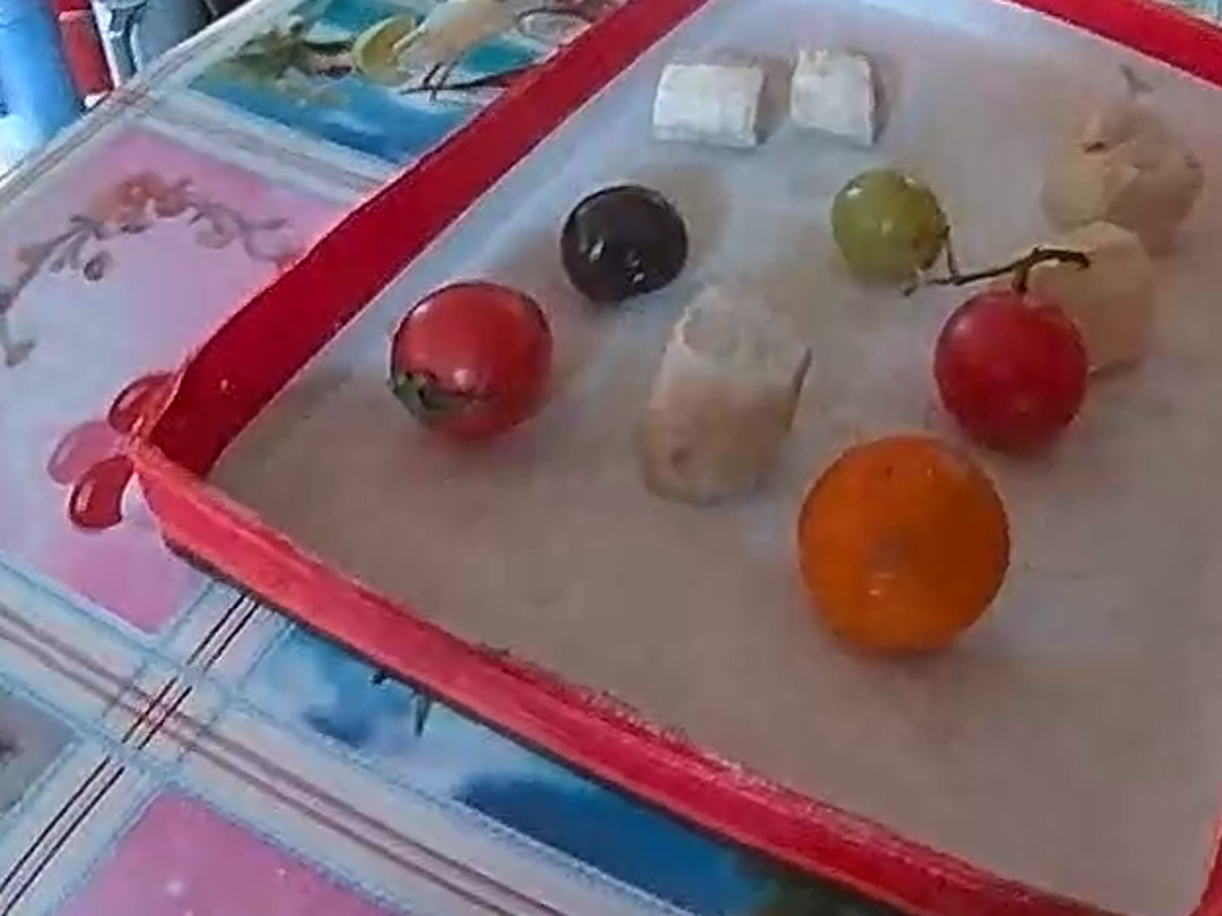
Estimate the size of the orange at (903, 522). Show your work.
Physical span: about 3.5 cm
Endpoints: (903, 436), (903, 652)
Span in the image = 652 - 436 = 216 px
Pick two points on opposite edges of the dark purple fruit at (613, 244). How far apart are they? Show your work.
Physical span: about 2.7 cm
Endpoints: (563, 257), (685, 226)
Span in the image = sqrt((685 - 563)^2 + (257 - 226)^2) = 126 px
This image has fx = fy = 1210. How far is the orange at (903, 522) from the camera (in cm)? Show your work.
Depth = focal length * physical span / span in the image = 1210 * 3.5 / 216 = 19.6 cm
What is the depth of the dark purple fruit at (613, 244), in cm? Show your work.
Depth = focal length * physical span / span in the image = 1210 * 2.7 / 126 = 25.9 cm
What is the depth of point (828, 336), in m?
0.254
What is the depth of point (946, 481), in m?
0.190
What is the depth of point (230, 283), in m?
0.274
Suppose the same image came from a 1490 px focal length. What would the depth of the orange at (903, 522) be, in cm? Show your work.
Depth = focal length * physical span / span in the image = 1490 * 3.5 / 216 = 24.1 cm
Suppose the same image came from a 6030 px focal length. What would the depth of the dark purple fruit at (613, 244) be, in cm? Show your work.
Depth = focal length * physical span / span in the image = 6030 * 2.7 / 126 = 129.2 cm
